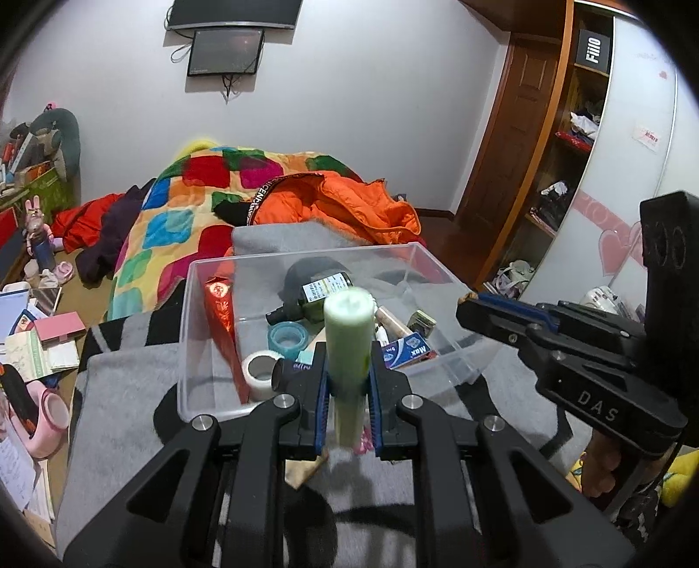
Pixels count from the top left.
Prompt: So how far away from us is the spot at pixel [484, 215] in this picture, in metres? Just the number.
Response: 2.122

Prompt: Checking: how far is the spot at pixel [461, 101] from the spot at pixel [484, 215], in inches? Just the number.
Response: 40.6

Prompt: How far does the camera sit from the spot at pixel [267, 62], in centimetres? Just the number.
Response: 110.9

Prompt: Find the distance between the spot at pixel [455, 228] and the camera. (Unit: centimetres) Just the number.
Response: 237.5

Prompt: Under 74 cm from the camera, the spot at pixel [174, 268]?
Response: yes

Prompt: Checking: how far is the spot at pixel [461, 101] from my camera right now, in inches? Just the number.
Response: 67.9

